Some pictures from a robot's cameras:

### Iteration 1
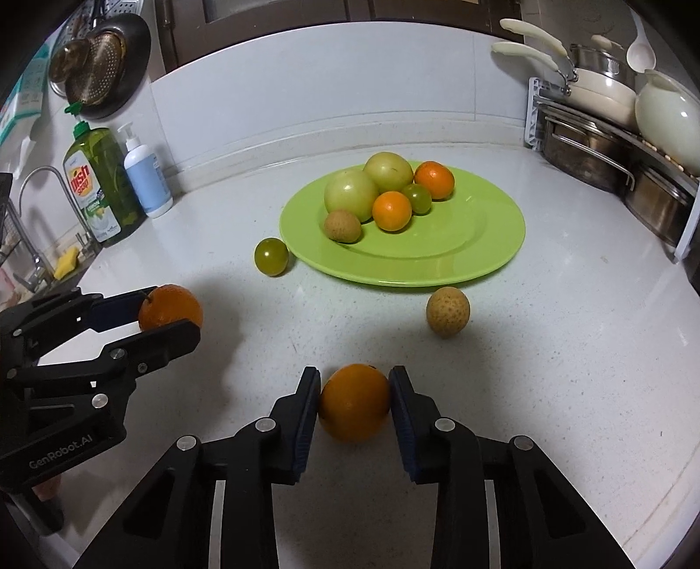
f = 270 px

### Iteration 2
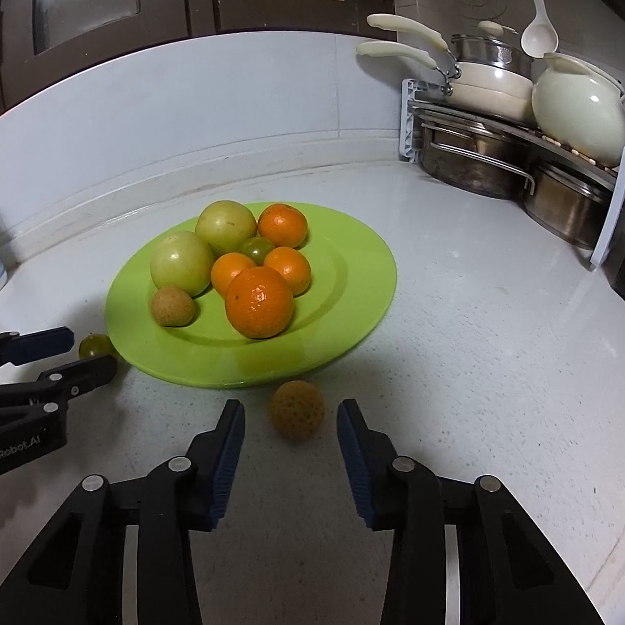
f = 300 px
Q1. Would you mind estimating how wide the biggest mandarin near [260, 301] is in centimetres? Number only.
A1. 3.9

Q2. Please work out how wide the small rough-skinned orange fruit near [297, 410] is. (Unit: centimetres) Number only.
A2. 2.6

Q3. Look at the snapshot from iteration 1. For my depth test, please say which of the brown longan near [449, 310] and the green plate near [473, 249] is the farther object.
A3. green plate

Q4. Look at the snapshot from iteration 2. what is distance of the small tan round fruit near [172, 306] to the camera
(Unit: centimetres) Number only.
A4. 17.6

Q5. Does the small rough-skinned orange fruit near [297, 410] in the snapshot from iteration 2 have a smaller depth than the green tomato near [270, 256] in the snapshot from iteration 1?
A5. yes

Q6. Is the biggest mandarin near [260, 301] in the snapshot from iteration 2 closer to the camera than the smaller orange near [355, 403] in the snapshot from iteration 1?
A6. no

